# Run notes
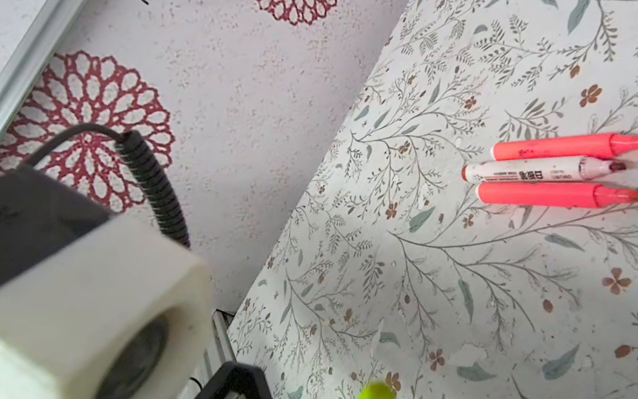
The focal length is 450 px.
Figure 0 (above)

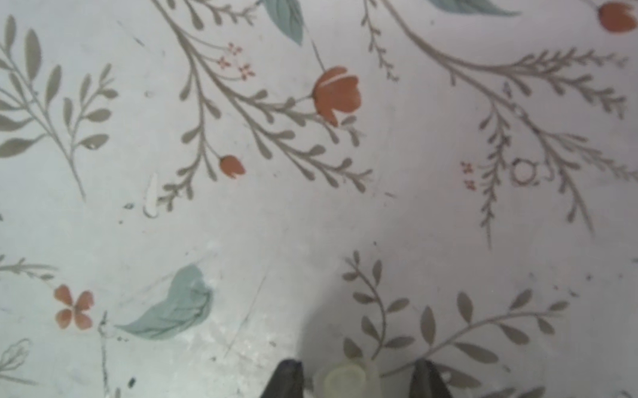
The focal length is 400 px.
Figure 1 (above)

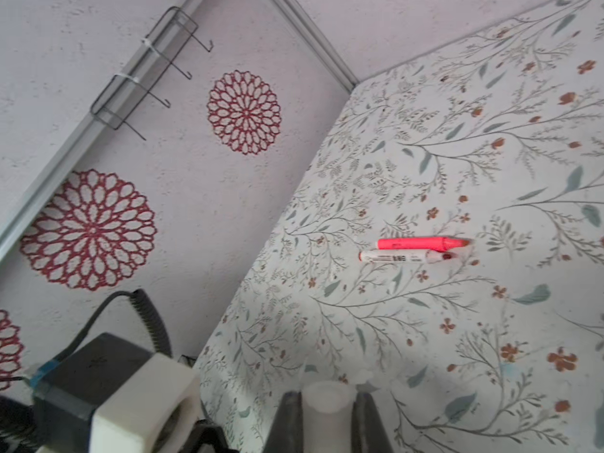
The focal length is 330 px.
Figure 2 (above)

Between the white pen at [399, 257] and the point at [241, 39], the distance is 59.7 cm.
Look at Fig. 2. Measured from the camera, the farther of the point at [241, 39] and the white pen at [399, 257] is the point at [241, 39].
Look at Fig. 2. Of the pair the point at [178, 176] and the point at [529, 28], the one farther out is the point at [178, 176].
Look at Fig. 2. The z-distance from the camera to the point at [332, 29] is 74.9 cm.
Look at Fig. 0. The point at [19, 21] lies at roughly 57.9 cm from the camera.
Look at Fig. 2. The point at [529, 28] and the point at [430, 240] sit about 32.5 cm from each other.
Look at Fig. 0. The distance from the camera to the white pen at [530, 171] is 29.9 cm.
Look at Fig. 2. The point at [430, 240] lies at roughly 34.8 cm from the camera.
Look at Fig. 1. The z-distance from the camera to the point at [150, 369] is 11.5 cm.
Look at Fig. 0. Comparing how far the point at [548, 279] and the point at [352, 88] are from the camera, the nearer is the point at [548, 279].
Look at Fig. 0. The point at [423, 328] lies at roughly 34.1 cm from the camera.
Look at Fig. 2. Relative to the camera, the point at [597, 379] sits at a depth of 19.8 cm.
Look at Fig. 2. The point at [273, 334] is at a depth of 51.0 cm.
